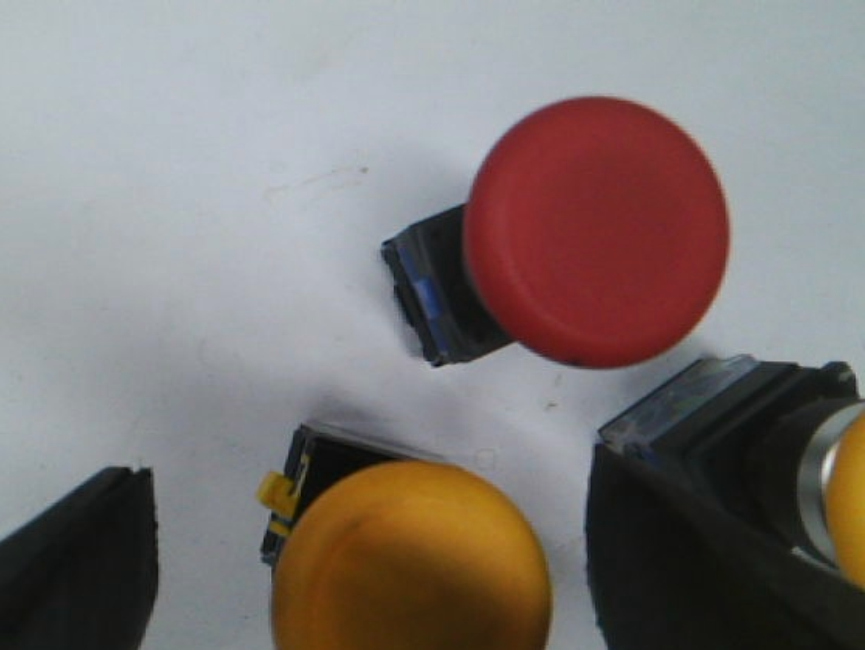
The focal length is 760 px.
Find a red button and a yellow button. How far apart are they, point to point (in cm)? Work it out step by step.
Red button: pixel (597, 210), depth: about 10.8 cm
Yellow button: pixel (411, 590), depth: about 10.2 cm
Gap across the image: about 5.8 cm
Depth gap = 10.8 - 10.2 = 0.6 cm
Straight-line distance = sqrt(gap across the image^2 + depth gap^2) = sqrt(5.8^2 + 0.6^2) = 5.8 cm
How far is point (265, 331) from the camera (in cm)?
17.7
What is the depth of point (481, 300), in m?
0.11
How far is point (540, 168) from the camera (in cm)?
10.8
